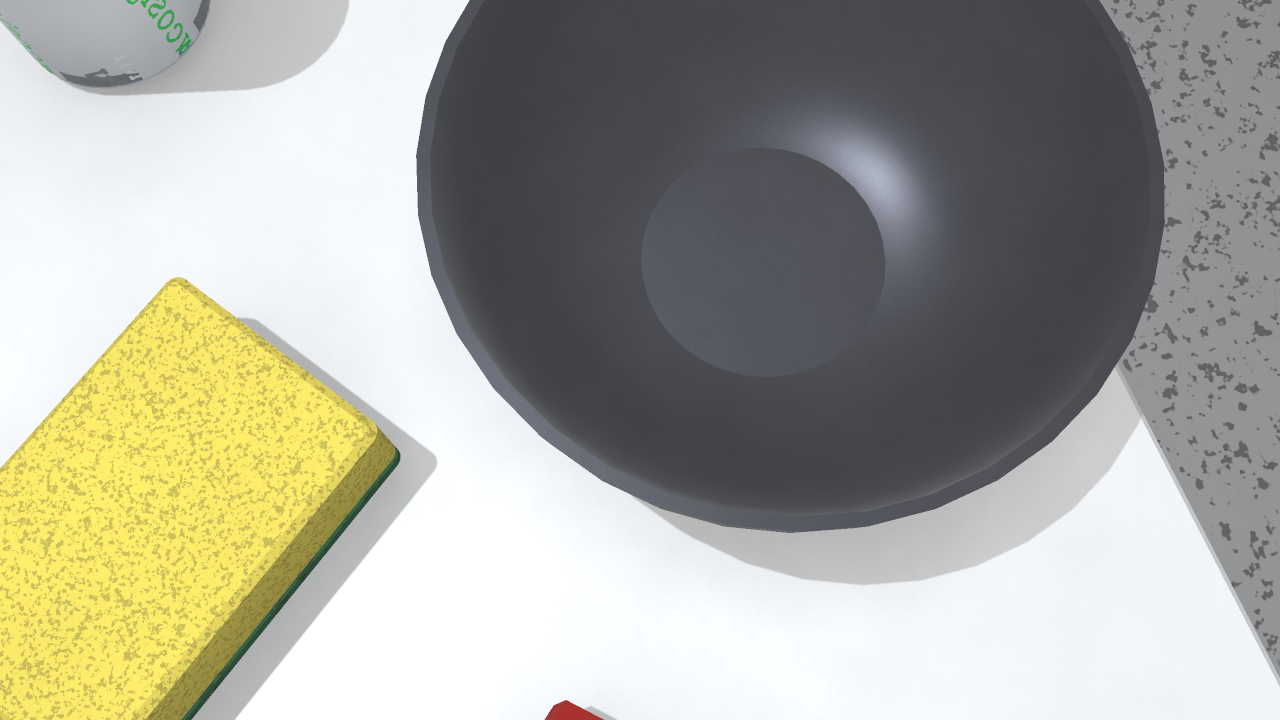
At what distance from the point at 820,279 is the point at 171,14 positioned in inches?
7.21

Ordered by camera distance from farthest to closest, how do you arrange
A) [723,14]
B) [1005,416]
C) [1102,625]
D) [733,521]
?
[723,14] > [1102,625] > [1005,416] > [733,521]

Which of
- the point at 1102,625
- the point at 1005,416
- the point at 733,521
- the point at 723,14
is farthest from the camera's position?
the point at 723,14

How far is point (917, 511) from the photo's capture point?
0.251m

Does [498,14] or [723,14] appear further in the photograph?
[723,14]

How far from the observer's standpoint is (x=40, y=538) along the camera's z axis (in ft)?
0.929

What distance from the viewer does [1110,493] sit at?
318 millimetres

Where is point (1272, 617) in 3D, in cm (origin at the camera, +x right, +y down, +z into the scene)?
(51.0, 20.8, 102.6)

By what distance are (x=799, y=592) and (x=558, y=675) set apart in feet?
0.203

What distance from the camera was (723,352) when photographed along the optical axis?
0.324m

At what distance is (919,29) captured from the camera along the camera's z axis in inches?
12.66

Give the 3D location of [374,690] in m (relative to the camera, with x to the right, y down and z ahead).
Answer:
(-0.064, 0.079, 0.305)

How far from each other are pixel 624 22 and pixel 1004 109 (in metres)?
0.097

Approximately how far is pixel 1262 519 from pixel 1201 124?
35.8cm

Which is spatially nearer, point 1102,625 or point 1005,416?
point 1005,416

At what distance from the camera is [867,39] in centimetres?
32.9

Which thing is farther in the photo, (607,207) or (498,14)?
(607,207)

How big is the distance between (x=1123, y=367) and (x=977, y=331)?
2.754 ft

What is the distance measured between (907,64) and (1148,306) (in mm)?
857

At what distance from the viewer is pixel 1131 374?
1.082 meters

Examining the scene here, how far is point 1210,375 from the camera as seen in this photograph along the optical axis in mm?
1082

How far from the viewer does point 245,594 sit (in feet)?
0.923

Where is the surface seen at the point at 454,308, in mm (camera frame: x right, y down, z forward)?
(-38, -11, 263)
